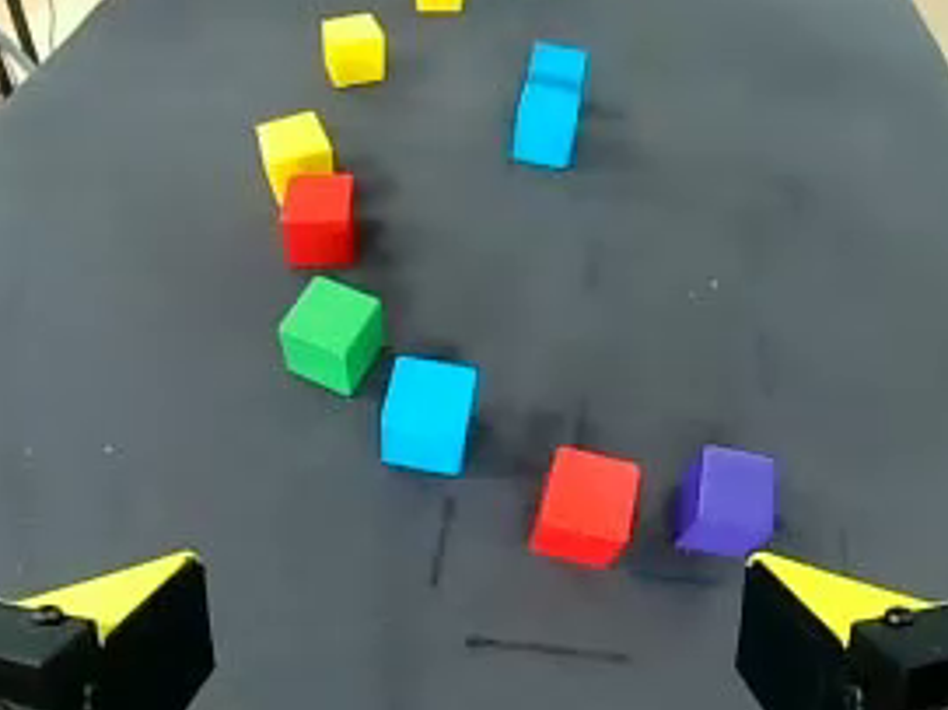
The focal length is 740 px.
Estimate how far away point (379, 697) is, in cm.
21.8
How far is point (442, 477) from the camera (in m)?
0.270
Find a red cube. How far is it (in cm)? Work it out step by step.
Position in the image: (592, 491)
Endpoints: (544, 498), (636, 521)
Size in the image = √((636 − 544)² + (521 − 498)²) = 95 px
Actual size ≈ 3.2 cm
Depth = focal length × actual size / size in the image = 740 × 3.2 / 95 = 24.9 cm
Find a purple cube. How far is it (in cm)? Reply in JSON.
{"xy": [725, 515], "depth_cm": 24.0}
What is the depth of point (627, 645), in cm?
23.5
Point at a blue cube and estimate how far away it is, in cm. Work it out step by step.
Position in the image: (428, 400)
Endpoints: (417, 470), (435, 360)
Size in the image = √((435 − 417)² + (470 − 360)²) = 111 px
Actual size ≈ 4.1 cm
Depth = focal length × actual size / size in the image = 740 × 4.1 / 111 = 27.3 cm
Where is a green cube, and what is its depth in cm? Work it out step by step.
Position in the image: (334, 323)
Endpoints: (308, 380), (352, 293)
Size in the image = √((352 − 308)² + (380 − 293)²) = 97 px
Actual size ≈ 3.9 cm
Depth = focal length × actual size / size in the image = 740 × 3.9 / 97 = 29.8 cm
